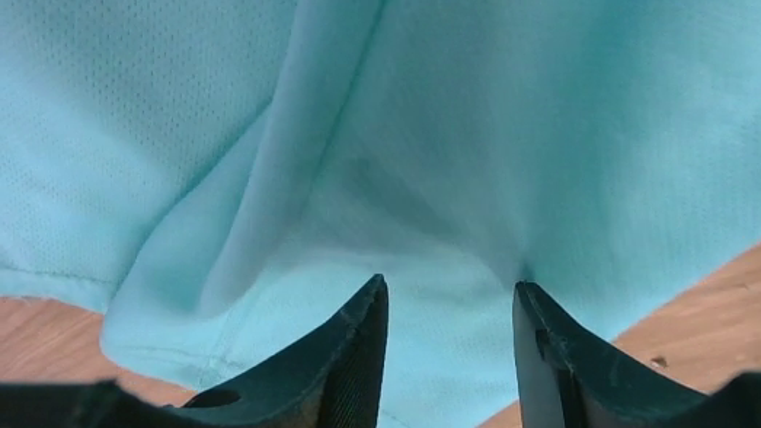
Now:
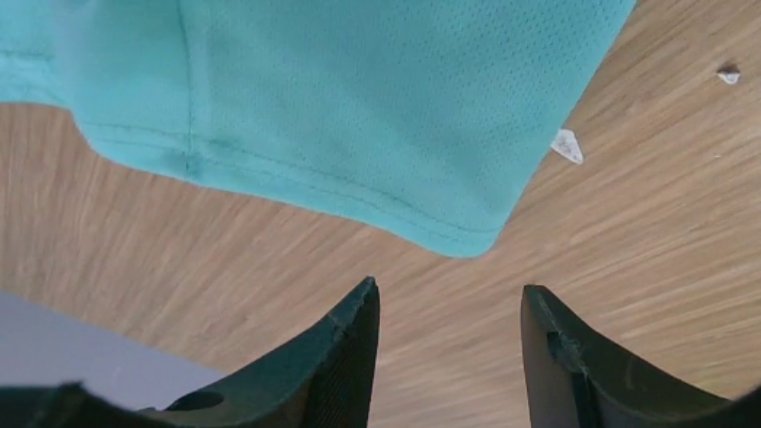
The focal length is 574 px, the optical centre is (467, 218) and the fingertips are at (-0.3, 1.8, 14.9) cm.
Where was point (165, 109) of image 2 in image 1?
[194, 339]
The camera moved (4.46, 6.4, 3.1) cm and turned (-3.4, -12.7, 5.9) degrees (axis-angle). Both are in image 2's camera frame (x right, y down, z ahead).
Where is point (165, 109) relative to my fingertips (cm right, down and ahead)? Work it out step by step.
Same point in image 1: (194, 339)
Lens distortion: small
Without the rotation = (194, 339) rotated by (3.4, 12.7, -5.9) degrees = (350, 315)
Shift in y = 315 - 109 = 206 px
Pixels from centre = 315 - 218 = 97 px
Depth = (focal length * move down - pixels from centre * move ahead) / shift = (574 * 6.4 - 97 * 3.1) / 206 = (3673.6 - 300.7) / 206 = 3372.9 / 206 = 16.4 cm
Right of the camera = (x - centre x) * depth / focal length = (165 - 467) * 16.4 / 574 = -8.6 cm
Down from the camera = (y - centre y) * depth / focal length = (109 - 218) * 16.4 / 574 = -3.1 cm
Offset = (right, down, depth) - fingertips = (-8.6, -3.1, 16.4) - (-0.3, 1.8, 14.9) = (-8.3, -4.9, 1.5) cm
Between the fingers? no
